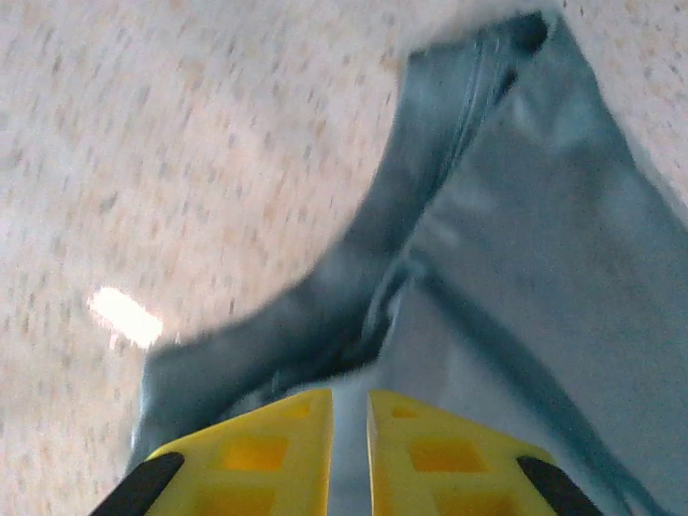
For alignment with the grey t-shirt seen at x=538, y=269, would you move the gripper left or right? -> right
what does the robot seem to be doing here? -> handling or folding a garment
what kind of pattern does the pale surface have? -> speckled, with small brown and grey flecks
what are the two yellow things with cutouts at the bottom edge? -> gripper fingers
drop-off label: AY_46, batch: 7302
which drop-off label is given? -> the drop-off label is AY_46.
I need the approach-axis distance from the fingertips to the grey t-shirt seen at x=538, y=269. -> 8.5 cm
